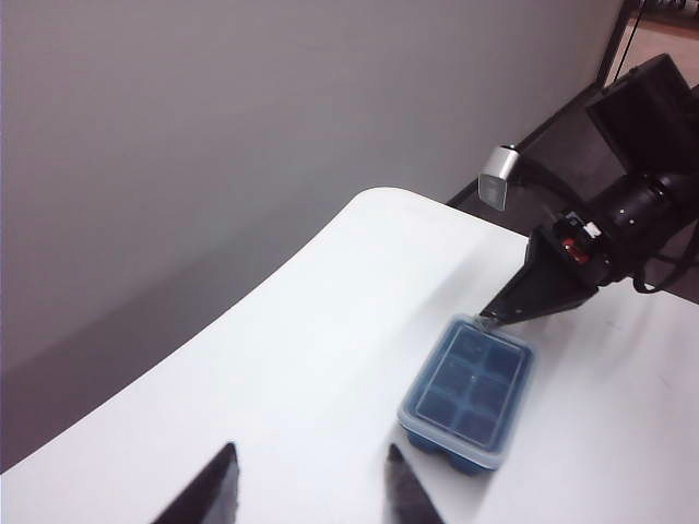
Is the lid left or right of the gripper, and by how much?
3.3 in to the right

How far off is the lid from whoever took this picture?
13.4 in

